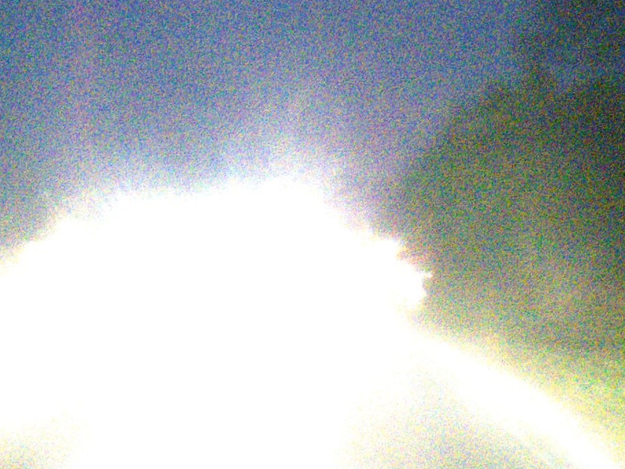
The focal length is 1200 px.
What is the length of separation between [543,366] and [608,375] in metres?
2.04

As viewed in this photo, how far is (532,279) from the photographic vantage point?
104 feet

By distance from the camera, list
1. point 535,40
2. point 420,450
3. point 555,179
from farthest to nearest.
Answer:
point 555,179
point 535,40
point 420,450

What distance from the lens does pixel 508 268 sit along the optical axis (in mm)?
36536

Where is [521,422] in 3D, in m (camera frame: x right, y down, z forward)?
(2.00, 1.71, 11.32)

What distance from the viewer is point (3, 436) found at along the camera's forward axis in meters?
10.7

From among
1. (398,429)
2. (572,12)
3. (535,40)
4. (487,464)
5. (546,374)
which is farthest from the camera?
(572,12)

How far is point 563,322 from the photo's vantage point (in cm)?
2352

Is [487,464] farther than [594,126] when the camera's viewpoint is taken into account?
No

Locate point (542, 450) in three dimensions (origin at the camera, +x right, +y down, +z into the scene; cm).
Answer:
(185, 165, 951)

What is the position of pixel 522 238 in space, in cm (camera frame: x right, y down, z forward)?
(592, 11, 3346)

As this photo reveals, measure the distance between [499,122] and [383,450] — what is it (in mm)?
21193

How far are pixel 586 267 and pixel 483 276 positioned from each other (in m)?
12.3

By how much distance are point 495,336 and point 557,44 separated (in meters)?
6.36

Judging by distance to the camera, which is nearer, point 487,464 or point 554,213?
point 487,464

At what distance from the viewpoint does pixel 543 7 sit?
2147 cm

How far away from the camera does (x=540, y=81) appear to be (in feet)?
98.4

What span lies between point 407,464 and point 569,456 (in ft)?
4.52

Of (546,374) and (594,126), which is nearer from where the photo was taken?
(546,374)

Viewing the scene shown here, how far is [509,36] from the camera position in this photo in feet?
71.8

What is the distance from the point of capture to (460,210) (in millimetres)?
36421

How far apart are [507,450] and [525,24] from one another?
54.4ft

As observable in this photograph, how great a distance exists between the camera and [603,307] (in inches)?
1093
